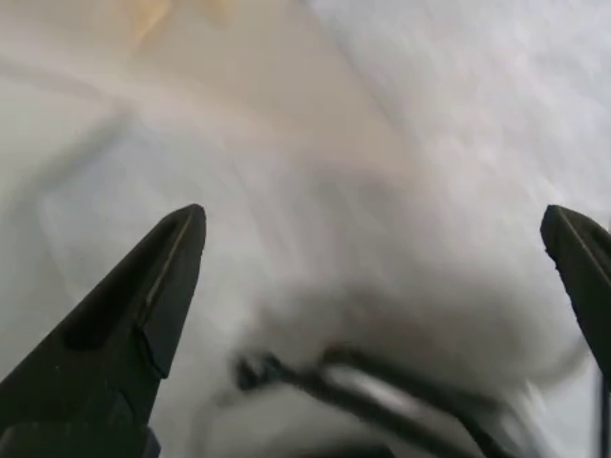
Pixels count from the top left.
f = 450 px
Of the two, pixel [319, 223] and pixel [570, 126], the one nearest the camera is pixel [570, 126].
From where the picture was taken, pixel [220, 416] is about nine hundred nineteen millimetres away.
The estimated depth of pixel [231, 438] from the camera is nine hundred five millimetres.
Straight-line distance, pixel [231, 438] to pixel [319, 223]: four hundred sixty-eight millimetres.
